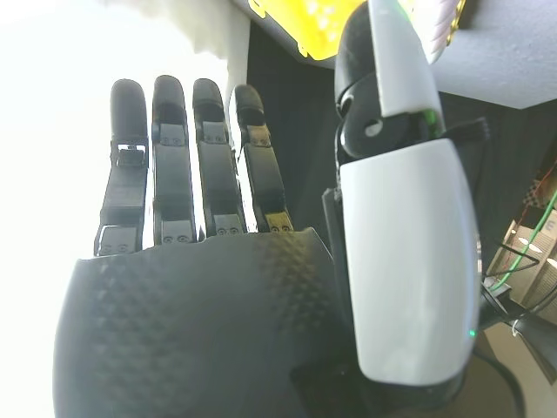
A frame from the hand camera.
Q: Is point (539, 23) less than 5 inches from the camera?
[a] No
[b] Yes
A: [a]
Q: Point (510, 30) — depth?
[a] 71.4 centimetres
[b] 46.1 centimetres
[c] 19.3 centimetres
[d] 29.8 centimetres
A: [d]
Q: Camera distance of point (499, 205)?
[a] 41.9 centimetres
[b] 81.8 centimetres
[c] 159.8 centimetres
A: [b]
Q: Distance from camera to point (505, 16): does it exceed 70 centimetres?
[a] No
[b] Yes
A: [a]
